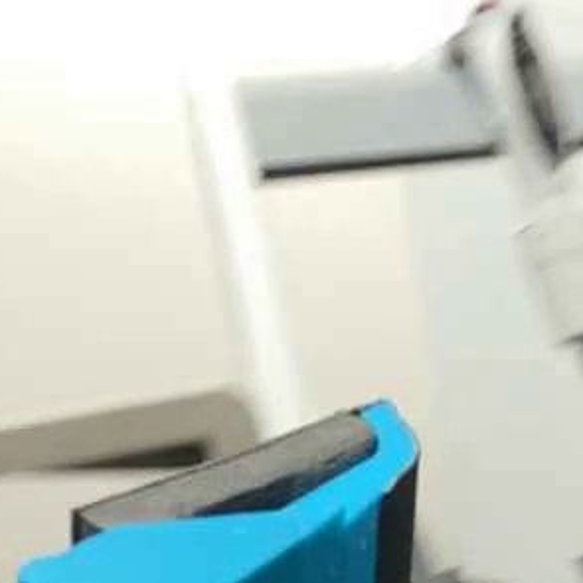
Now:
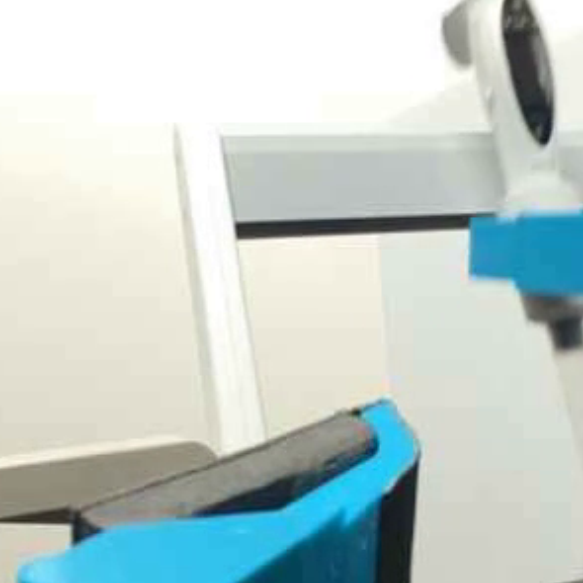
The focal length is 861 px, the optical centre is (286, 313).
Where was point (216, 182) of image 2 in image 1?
[233, 133]
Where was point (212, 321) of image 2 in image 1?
[239, 273]
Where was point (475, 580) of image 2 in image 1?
[524, 524]
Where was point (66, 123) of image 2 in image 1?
[81, 96]
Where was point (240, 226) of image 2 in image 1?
[265, 168]
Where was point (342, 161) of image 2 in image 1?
[361, 102]
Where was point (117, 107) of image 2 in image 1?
[131, 76]
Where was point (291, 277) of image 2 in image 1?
[318, 236]
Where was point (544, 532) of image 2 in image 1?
out of view
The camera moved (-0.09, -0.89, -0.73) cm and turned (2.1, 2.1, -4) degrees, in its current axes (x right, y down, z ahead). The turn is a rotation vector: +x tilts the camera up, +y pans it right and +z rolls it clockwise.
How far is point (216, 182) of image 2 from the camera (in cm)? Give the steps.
Match in image 1: (233, 133)
Lens distortion: small
With the camera's turn undone = (233, 133) rotated by (-2.1, -2.1, 4) degrees = (213, 161)
Disparity in y = 161 - 182 = -21 px
Pixels from centre = 161 - 313 = -152 px
Depth = (focal length * move down - pixels from centre * move ahead) / disparity = (861 * (-0.89) - (-152) * (-0.73)) / (-21) = (-766.29 - 110.96) / (-21) = -877.25 / (-21) = 41.8 cm
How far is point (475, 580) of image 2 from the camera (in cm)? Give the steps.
Match in image 1: (524, 524)
Lens distortion: small
With the camera's turn undone = (524, 524) rotated by (-2.1, -2.1, 4) degrees = (476, 571)
Disparity in y = 571 - 580 = -9 px, too small to triangulate
Estimated depth ≈ 66.5 cm
